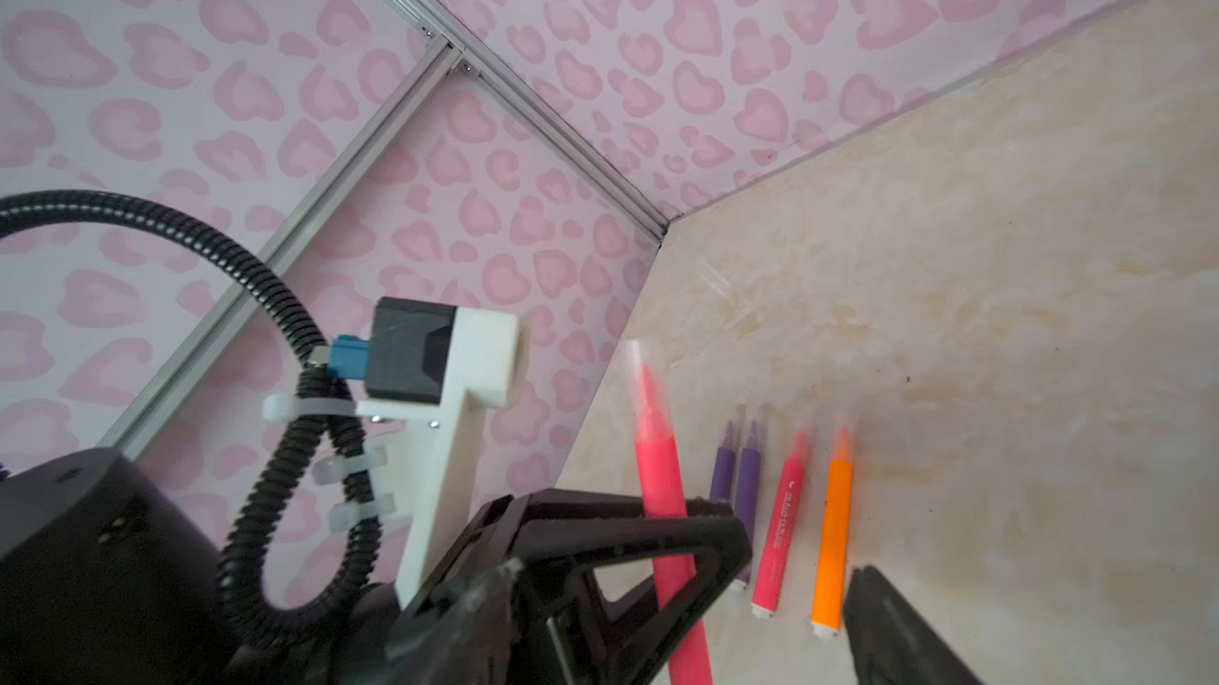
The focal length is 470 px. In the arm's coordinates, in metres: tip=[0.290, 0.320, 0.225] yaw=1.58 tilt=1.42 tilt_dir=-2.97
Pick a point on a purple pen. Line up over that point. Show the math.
Purple pen: pixel (751, 457)
Going straight down, the gripper lands: below the image
Gap right in the image: about -0.114 m
Gap up in the image: about 0.190 m
Image right, in the arm's axes = (cos(yaw), sin(yaw)) = (cos(1.58), sin(1.58)) = (-0.009, 1.000)
Image up, in the arm's axes = (-sin(yaw), cos(yaw)) = (-1.000, -0.009)
Move = gap right * image right + gap up * image up = -0.114 * (-0.009, 1.000) + 0.190 * (-1.000, -0.009) = (-0.189, -0.116) m
New position = tip + move = (0.290, 0.320) + (-0.189, -0.116) = (0.101, 0.204) m
Length of the move = sqrt((-0.189)^2 + (-0.116)^2) = 0.222 m
Lined up to begin with (within 0.02 m)? 0.222 >= 0.02, so no
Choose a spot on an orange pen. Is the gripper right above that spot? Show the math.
Orange pen: pixel (826, 613)
Going straight down, the gripper lands: below the image
Gap right in the image: about -0.079 m
Gap up in the image: about 0.071 m
Image right, in the arm's axes = (cos(yaw), sin(yaw)) = (cos(1.58), sin(1.58)) = (-0.009, 1.000)
Image up, in the arm's axes = (-sin(yaw), cos(yaw)) = (-1.000, -0.009)
Move = gap right * image right + gap up * image up = -0.079 * (-0.009, 1.000) + 0.071 * (-1.000, -0.009) = (-0.070, -0.080) m
New position = tip + move = (0.290, 0.320) + (-0.070, -0.080) = (0.220, 0.240) m
Length of the move = sqrt((-0.070)^2 + (-0.080)^2) = 0.106 m
Lined up (within 0.02 m)? 0.106 >= 0.02, so no
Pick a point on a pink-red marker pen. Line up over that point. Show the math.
Pink-red marker pen: pixel (793, 472)
Going straight down, the gripper lands: below the image
Gap right in the image: about -0.081 m
Gap up in the image: about 0.161 m
Image right, in the arm's axes = (cos(yaw), sin(yaw)) = (cos(1.58), sin(1.58)) = (-0.009, 1.000)
Image up, in the arm's axes = (-sin(yaw), cos(yaw)) = (-1.000, -0.009)
Move = gap right * image right + gap up * image up = -0.081 * (-0.009, 1.000) + 0.161 * (-1.000, -0.009) = (-0.160, -0.082) m
New position = tip + move = (0.290, 0.320) + (-0.160, -0.082) = (0.130, 0.238) m
Length of the move = sqrt((-0.160)^2 + (-0.082)^2) = 0.180 m
Lined up to begin with (within 0.02 m)? 0.180 >= 0.02, so no
